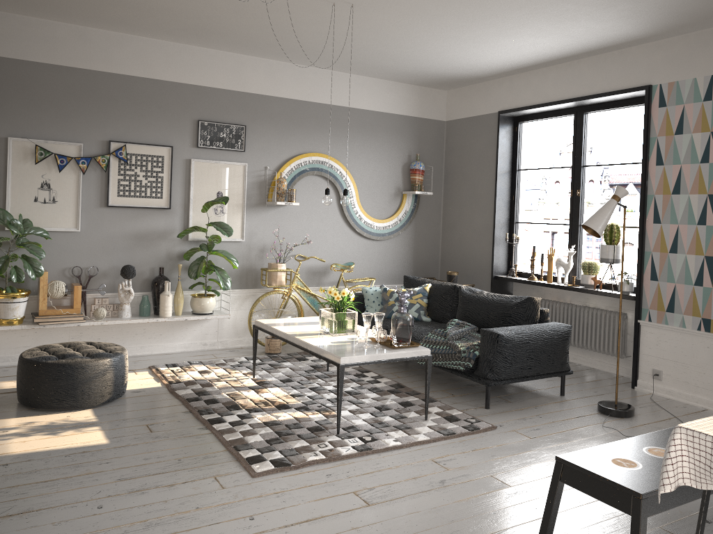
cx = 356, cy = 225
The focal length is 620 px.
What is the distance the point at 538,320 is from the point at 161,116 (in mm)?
3916

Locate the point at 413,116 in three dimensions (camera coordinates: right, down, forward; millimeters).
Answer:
(683, -1307, 7410)

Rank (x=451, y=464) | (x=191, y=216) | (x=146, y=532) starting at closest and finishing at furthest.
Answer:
(x=146, y=532), (x=451, y=464), (x=191, y=216)

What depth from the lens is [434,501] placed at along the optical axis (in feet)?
10.0

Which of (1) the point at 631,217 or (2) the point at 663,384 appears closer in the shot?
(2) the point at 663,384

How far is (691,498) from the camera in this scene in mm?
2335

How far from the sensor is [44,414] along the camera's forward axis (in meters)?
4.09

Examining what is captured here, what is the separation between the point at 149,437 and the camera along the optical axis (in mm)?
3747

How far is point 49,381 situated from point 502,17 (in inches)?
166

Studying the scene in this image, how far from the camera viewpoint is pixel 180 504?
9.55 ft

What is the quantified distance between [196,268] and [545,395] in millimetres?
3313

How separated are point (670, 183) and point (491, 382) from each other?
2290 millimetres

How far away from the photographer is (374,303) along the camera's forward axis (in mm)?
6213

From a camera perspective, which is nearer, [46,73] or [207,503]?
[207,503]

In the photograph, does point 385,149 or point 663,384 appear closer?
point 663,384

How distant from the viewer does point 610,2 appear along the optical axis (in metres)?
4.40

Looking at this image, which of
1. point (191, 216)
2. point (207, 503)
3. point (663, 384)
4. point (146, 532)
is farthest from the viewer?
point (191, 216)

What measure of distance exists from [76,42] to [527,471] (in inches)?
197

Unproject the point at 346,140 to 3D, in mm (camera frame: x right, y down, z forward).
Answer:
(-114, -950, 6942)

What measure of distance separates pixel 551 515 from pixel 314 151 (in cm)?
486

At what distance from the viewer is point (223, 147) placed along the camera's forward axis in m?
6.18

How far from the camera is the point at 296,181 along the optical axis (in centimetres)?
660

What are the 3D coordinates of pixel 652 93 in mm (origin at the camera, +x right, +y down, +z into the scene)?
(2540, -1131, 5294)
